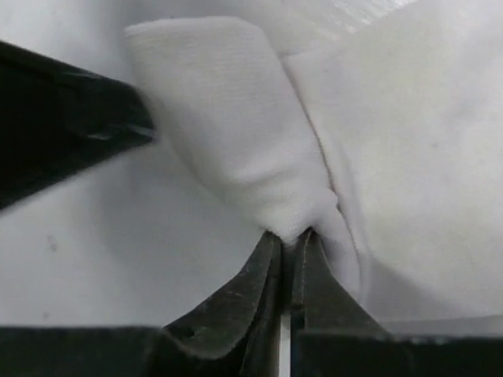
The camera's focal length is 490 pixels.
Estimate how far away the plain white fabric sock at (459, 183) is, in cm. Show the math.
True size ≈ 9.0 cm
Endpoints: (418, 3), (490, 314)
Size in pixels = √((490 − 418)² + (314 − 3)²) = 319 px
Depth = focal length × true size ÷ size in pixels = 490 × 9.0 ÷ 319 = 13.8 cm
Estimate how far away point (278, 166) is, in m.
0.14
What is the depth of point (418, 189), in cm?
14.2
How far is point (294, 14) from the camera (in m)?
0.16
